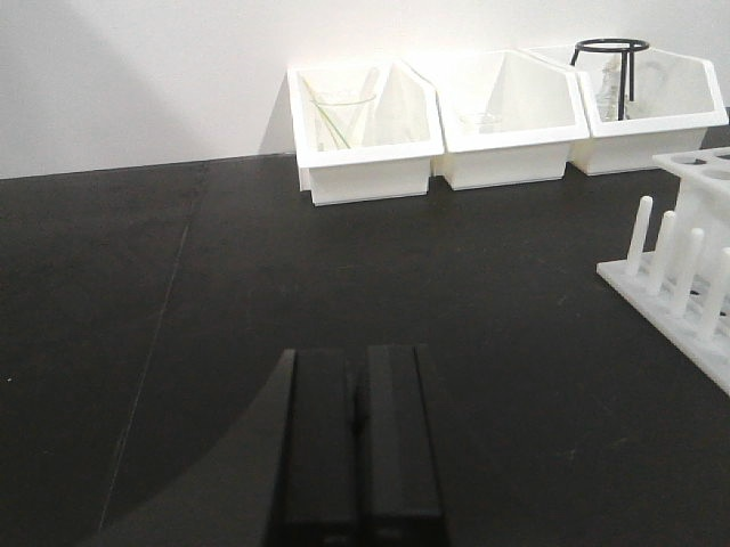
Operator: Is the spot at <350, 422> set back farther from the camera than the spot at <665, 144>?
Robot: No
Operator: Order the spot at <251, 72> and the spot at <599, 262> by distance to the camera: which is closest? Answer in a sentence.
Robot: The spot at <251, 72> and the spot at <599, 262> differ in depth, and the closer of them is the spot at <599, 262>.
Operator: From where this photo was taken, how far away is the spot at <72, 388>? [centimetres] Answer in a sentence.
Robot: The range from the camera to the spot at <72, 388> is 37.9 cm.
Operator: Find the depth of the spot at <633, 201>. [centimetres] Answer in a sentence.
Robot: From where the picture was taken, the spot at <633, 201> is about 57.6 cm away.
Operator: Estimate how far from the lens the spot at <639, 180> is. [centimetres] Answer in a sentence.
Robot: Relative to the camera, the spot at <639, 180> sits at a depth of 62.0 cm.
